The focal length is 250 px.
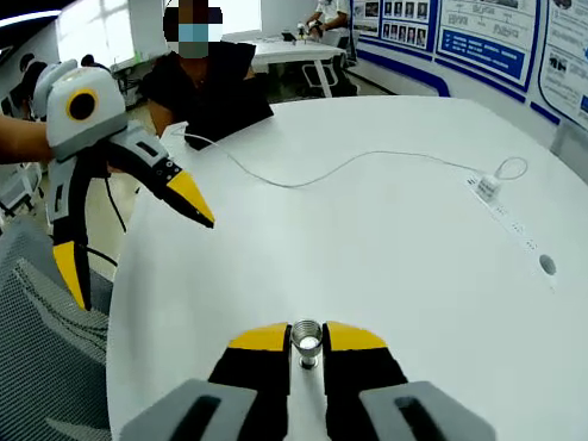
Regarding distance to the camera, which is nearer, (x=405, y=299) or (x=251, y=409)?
(x=251, y=409)

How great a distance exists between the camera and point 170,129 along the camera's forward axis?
1.954ft

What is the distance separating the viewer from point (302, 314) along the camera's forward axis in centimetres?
23.7

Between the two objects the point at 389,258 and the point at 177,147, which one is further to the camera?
the point at 177,147

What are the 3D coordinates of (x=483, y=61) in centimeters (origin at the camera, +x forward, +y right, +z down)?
(140.2, 167.0, -139.1)

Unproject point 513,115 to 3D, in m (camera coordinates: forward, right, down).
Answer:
(1.345, 1.820, -0.851)

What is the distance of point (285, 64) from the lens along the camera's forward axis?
81.32 inches

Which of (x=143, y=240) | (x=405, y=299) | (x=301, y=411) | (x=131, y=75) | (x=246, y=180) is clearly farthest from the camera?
(x=131, y=75)

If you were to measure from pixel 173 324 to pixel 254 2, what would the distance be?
4610 mm

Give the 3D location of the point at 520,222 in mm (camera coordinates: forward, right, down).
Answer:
(294, 379, 11)

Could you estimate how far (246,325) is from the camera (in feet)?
0.752

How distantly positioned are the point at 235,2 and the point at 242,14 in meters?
0.269

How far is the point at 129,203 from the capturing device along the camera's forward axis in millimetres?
1686

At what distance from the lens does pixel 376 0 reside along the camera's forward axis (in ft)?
7.872

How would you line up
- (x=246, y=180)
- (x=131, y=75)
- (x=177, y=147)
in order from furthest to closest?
(x=131, y=75) → (x=177, y=147) → (x=246, y=180)

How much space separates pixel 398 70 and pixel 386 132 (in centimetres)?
305.1

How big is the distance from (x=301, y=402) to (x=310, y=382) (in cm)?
2.1

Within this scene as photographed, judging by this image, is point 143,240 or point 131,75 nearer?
point 143,240

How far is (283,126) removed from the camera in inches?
21.36

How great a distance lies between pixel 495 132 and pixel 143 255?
0.913 metres

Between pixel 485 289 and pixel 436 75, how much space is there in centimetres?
282.4

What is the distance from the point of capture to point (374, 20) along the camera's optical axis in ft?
8.803

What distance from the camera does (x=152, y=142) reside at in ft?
0.599
